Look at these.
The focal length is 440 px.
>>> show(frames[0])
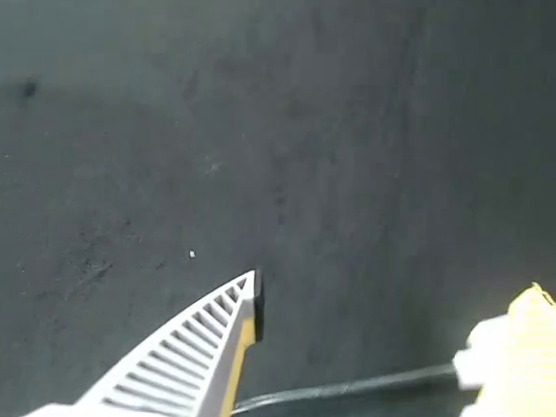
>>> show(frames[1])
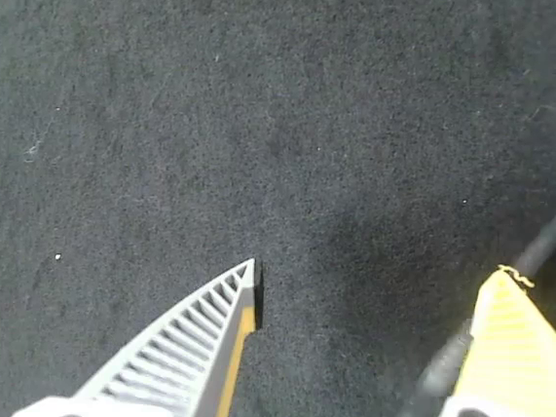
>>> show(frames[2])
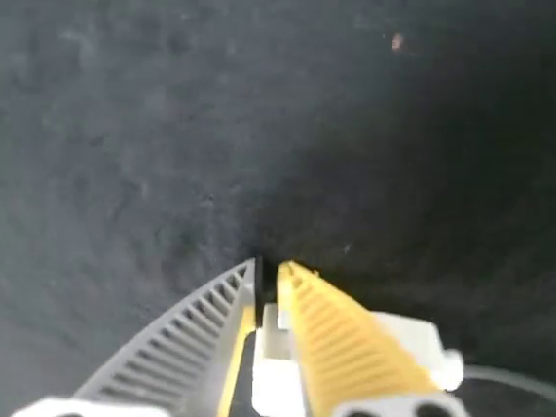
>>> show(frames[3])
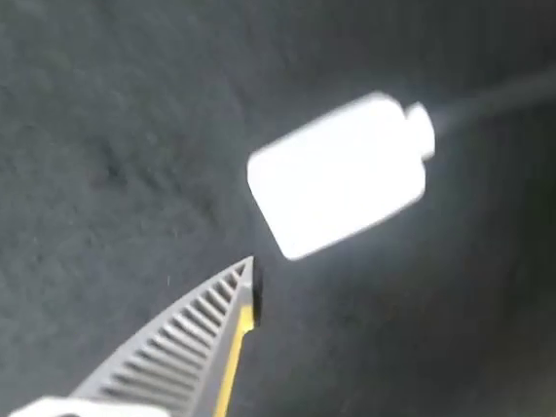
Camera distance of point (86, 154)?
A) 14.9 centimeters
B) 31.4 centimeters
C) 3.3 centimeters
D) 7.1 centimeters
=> A) 14.9 centimeters
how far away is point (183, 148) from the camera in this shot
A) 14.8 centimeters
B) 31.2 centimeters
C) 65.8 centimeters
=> A) 14.8 centimeters
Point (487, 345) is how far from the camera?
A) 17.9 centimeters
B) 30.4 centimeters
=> A) 17.9 centimeters
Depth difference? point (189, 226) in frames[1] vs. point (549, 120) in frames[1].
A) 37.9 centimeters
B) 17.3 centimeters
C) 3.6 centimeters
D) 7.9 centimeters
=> C) 3.6 centimeters
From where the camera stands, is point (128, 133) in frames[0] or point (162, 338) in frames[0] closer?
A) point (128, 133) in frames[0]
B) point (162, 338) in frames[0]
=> B) point (162, 338) in frames[0]
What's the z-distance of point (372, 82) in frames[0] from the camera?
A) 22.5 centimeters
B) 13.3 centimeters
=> A) 22.5 centimeters
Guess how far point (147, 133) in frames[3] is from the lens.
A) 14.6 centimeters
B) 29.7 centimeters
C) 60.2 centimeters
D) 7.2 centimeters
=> A) 14.6 centimeters
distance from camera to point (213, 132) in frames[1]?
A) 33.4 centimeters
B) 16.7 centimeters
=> B) 16.7 centimeters
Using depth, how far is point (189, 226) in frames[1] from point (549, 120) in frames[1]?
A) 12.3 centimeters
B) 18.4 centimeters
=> A) 12.3 centimeters
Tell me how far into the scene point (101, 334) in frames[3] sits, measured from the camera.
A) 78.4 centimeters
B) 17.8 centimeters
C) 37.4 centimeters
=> B) 17.8 centimeters
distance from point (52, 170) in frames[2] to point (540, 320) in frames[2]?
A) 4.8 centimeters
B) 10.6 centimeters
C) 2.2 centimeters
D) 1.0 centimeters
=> B) 10.6 centimeters
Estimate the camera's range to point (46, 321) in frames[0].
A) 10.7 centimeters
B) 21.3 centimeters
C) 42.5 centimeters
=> B) 21.3 centimeters
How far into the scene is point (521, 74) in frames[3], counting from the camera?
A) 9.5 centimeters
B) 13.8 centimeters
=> B) 13.8 centimeters
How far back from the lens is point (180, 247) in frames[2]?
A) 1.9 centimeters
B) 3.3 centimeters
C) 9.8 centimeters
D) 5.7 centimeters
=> C) 9.8 centimeters
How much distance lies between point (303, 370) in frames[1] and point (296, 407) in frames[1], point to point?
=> 1.2 centimeters
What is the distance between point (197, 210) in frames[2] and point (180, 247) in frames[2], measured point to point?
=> 1.4 centimeters
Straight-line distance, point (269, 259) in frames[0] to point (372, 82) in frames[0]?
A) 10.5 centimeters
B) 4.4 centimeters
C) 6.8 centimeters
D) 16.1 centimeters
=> A) 10.5 centimeters
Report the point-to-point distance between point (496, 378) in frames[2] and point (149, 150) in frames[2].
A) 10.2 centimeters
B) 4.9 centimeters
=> A) 10.2 centimeters
